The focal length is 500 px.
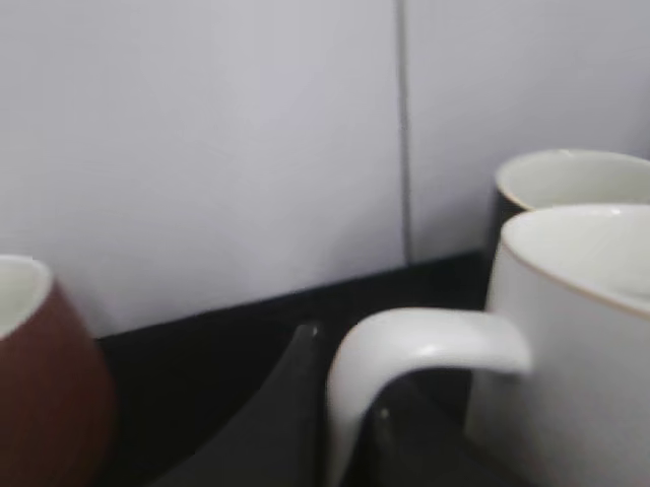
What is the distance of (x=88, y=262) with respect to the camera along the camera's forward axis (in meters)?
0.354

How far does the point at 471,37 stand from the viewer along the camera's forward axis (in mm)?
344

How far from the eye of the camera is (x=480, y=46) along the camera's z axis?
349mm

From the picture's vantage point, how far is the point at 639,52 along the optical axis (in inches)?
15.24

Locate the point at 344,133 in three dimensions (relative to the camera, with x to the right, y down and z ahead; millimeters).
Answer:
(14, -66, 355)

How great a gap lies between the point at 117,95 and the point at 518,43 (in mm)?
272

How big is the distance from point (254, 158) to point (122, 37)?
0.355ft

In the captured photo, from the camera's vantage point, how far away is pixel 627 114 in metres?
0.415

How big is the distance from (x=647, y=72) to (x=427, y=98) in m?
0.190

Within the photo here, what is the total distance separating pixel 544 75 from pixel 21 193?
1.218 feet

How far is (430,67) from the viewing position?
347 mm

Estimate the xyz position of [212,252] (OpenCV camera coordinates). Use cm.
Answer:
(-8.5, 2.0, 37.6)

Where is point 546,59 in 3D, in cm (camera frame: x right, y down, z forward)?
(16.2, -12.2, 36.9)

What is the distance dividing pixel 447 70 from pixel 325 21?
0.314 feet

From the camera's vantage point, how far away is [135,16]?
28.5 centimetres

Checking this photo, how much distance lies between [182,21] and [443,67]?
0.574 feet

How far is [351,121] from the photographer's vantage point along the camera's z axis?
35.2 cm

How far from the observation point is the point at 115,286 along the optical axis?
367 mm
